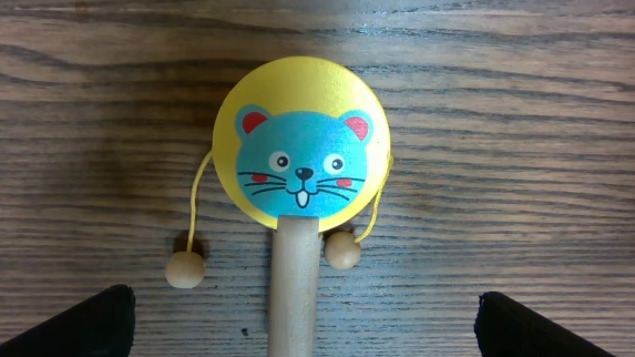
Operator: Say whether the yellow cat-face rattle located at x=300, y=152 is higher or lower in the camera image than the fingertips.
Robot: higher
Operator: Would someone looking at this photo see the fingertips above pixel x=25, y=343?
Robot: yes
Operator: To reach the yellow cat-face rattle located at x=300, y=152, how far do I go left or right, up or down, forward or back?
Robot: left: 1 mm, then up: 34 mm, then forward: 22 mm
